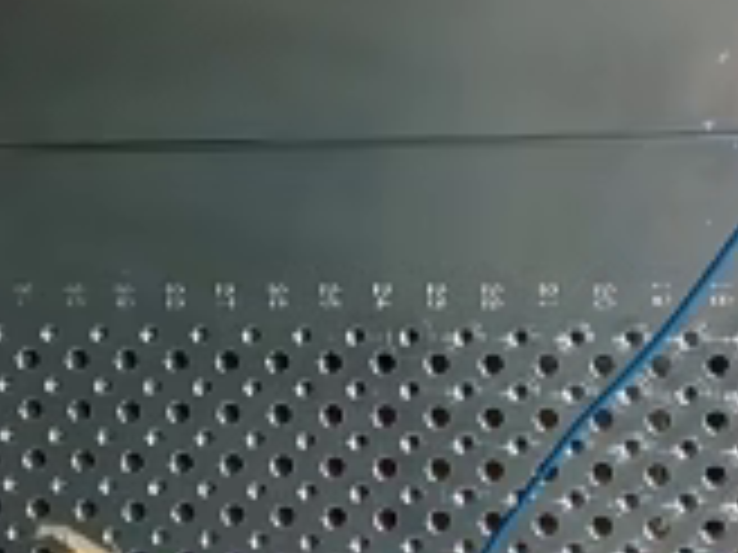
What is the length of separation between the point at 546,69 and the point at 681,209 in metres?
0.067

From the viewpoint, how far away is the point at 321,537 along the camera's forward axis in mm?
508

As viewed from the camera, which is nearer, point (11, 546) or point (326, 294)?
point (326, 294)

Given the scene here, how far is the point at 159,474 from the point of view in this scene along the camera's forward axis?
518 mm

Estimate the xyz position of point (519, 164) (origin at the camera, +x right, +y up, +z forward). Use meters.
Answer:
(0.053, 0.039, 0.480)

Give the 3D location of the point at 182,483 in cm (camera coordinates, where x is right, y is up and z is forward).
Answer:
(-7.2, -8.0, 51.6)

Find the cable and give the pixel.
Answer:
(681, 312)

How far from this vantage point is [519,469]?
1.613 ft

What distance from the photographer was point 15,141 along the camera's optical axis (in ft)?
1.689

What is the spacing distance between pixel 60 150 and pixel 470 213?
0.155 m

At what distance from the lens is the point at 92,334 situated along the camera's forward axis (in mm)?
517

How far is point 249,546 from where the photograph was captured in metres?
0.515

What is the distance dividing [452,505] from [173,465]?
4.30 inches

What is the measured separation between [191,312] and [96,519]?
0.092 meters

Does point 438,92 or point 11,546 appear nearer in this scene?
point 438,92

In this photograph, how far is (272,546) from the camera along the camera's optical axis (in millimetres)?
513

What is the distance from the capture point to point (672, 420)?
18.87 inches
